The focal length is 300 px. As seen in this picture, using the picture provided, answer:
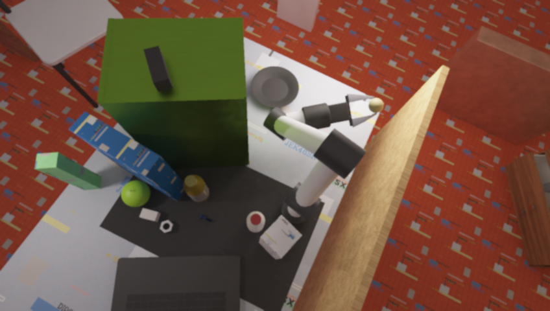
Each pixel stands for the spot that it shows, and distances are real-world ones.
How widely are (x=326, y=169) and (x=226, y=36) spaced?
13.40 inches

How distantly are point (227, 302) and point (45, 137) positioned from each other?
1.64 metres

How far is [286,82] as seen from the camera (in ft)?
3.56

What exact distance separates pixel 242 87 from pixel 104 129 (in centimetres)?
34.0

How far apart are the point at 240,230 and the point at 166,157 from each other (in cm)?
30.6

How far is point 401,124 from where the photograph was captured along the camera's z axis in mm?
976

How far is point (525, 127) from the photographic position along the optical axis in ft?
5.98

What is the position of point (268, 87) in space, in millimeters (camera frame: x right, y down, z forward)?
(-24, -240, 1075)

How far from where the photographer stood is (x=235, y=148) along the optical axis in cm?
82.2

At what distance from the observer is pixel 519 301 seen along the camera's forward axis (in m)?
1.67

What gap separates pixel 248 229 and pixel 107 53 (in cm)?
58.3

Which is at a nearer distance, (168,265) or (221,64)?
(221,64)

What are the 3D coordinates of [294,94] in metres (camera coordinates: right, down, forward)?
(0.069, -0.214, 1.057)

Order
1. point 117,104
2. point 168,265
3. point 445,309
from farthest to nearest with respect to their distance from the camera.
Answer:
1. point 445,309
2. point 168,265
3. point 117,104

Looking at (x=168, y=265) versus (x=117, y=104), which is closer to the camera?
(x=117, y=104)

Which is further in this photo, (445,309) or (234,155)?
(445,309)

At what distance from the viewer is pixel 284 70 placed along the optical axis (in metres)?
1.08

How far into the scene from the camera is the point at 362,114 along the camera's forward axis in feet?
3.51

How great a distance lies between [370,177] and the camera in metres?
1.03

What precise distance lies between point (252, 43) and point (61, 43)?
1.03 metres

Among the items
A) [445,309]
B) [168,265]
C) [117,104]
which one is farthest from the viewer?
[445,309]

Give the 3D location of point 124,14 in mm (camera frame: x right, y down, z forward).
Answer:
(-1059, -991, 2128)

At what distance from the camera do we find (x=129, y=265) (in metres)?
0.84
